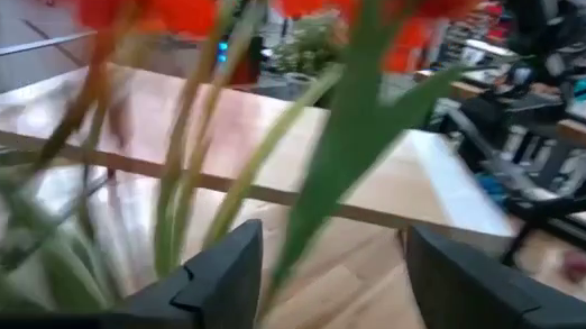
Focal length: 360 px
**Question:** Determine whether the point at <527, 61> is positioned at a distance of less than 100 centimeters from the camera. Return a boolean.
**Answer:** true

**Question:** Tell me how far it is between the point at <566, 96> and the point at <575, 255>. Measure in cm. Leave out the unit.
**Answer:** 39.1

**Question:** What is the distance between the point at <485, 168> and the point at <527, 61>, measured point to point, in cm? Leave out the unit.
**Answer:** 18.7

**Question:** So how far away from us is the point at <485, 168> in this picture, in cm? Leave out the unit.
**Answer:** 62.5

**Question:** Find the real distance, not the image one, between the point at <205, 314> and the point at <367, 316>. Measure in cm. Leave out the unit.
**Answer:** 32.8

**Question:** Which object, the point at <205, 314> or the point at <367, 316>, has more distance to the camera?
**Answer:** point at <367, 316>

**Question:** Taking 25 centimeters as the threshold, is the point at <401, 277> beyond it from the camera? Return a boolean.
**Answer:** true

